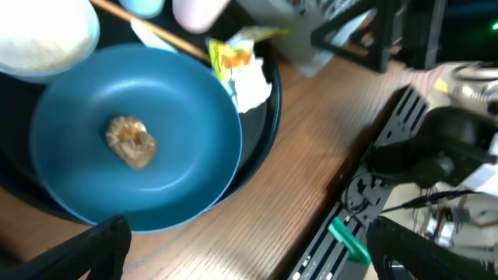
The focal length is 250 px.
<question>Is the gap between the fingertips and the thin wooden stick at column 201, row 54 smaller than 24cm? Return a boolean.</question>
<answer>false</answer>
<question>side-to-side offset of the shallow black tray at column 19, row 92 from fingertips
Roughly is fine. Reply in plain English.</question>
<answer>Looks like 25cm left.</answer>
<question>How much more forward travel do the fingers need to be level with the shallow black tray at column 19, row 92? Roughly is fine. Reply in plain English.</question>
<answer>Close to 19cm.</answer>
